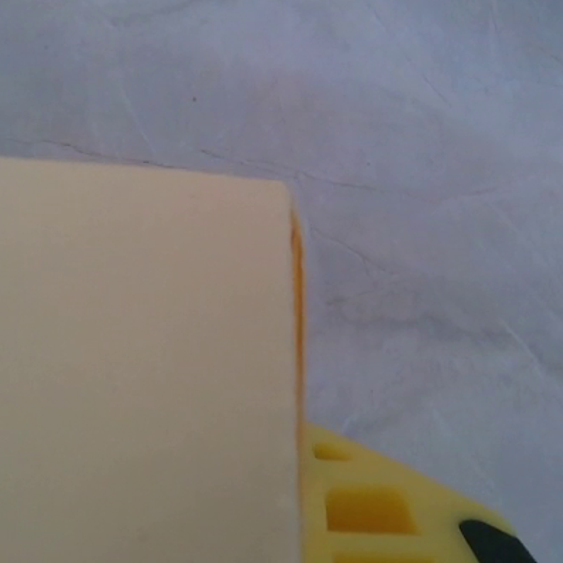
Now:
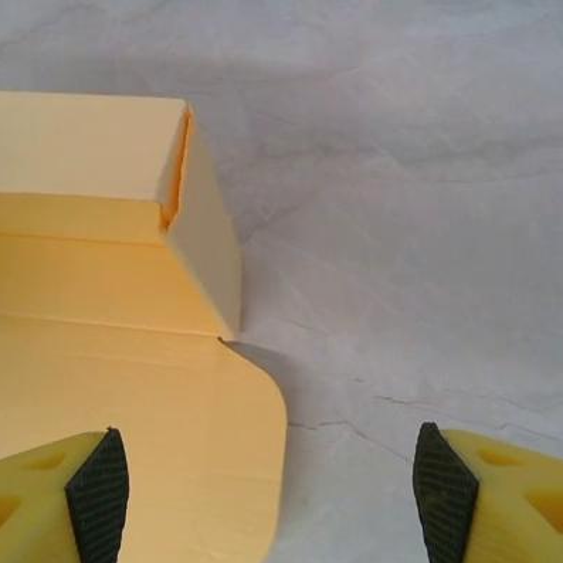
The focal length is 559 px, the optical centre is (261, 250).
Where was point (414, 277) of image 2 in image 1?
out of view
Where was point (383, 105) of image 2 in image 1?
[523, 265]
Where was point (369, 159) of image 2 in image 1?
[501, 353]
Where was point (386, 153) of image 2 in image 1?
[526, 348]
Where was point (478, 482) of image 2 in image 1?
on the gripper
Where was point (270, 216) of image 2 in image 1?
[342, 431]
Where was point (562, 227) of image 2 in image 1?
out of view
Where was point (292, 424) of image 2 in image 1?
out of view
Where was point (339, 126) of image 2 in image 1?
[459, 288]
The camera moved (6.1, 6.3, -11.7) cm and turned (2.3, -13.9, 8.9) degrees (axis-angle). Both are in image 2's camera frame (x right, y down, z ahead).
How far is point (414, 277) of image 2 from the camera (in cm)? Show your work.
In image 1: out of view, so can't triangulate
Estimated depth ~ 23.6 cm
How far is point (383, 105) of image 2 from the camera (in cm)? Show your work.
In image 1: (523, 265)
Lens distortion: small
Corrected for the turn = (523, 265) rotated by (-2.3, 13.9, -8.9) degrees = (714, 233)
Disparity in x = 714 - 383 = 331 px
Pixels from centre = 714 - 261 = 453 px
Depth = (focal length * move right - pixels from centre * move ahead) / disparity = (559 * 6.1 - 453 * (-11.7)) / 331 = (3409.9 - (-5300.1)) / 331 = 8710 / 331 = 26.3 cm
